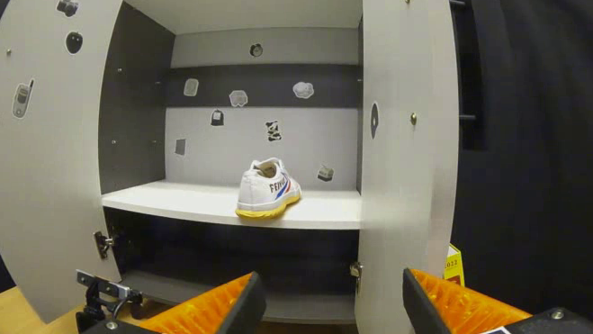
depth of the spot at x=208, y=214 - 44 cm.
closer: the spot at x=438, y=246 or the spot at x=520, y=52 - The spot at x=438, y=246.
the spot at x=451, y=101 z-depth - 14 cm.
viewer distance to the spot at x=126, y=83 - 51 cm.
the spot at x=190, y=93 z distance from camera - 69 cm.
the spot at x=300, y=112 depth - 67 cm.
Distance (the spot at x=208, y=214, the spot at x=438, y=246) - 36 cm.
